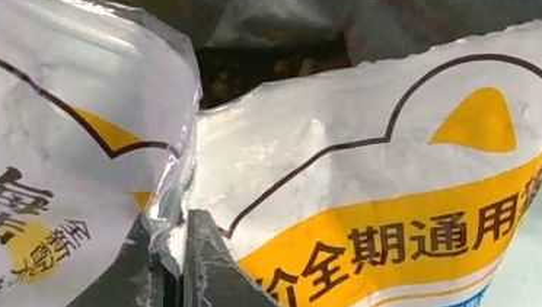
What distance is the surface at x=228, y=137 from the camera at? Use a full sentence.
The range from the camera to the surface at x=228, y=137 is 14.2 centimetres.
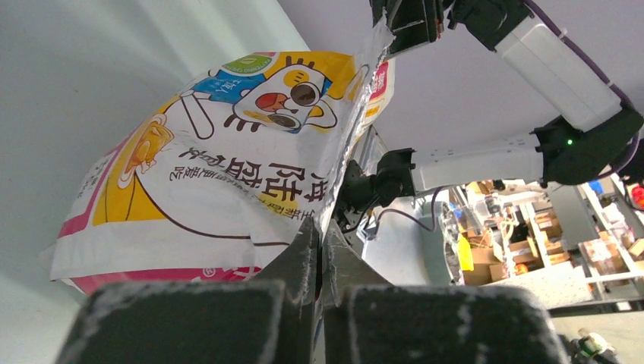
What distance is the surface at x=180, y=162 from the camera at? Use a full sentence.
The range from the camera to the surface at x=180, y=162 is 21.0 centimetres.
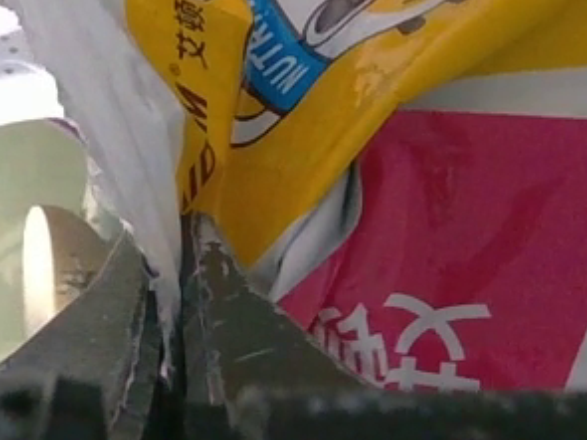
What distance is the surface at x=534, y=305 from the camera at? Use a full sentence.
The range from the camera to the surface at x=534, y=305 is 16.5 centimetres.
